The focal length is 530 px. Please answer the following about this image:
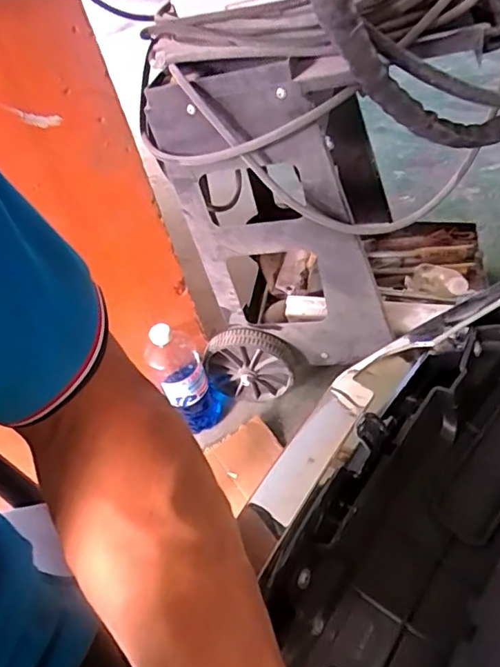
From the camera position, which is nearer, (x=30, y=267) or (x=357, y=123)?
(x=30, y=267)

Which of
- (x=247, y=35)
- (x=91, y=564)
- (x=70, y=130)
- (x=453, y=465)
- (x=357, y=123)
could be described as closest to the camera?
(x=91, y=564)

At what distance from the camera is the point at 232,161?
2.508ft

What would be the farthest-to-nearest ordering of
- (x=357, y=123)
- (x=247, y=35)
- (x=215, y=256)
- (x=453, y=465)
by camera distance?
(x=357, y=123) > (x=215, y=256) > (x=247, y=35) > (x=453, y=465)

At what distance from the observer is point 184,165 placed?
0.773m

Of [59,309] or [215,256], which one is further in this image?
[215,256]

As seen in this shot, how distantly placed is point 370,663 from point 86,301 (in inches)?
9.64

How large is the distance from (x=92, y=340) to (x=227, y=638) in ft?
0.505

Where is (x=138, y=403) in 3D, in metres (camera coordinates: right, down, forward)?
(-0.058, 0.036, 0.275)

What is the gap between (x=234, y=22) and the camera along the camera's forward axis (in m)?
0.674

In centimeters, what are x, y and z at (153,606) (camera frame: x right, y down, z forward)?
(-4.1, 11.5, 22.5)

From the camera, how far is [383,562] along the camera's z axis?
310mm

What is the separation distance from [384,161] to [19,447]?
1.477m

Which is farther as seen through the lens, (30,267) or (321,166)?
(321,166)

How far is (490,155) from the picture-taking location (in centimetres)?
153.4

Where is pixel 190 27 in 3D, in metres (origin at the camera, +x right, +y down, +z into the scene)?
(-0.077, -0.395, 0.682)

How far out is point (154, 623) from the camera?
0.223 metres

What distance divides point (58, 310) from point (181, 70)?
0.542 m

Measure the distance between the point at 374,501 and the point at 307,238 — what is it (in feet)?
1.928

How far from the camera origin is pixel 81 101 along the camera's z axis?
0.721 m

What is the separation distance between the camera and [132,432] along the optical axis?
0.266m

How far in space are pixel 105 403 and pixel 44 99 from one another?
1.892ft

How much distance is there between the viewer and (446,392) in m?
0.343
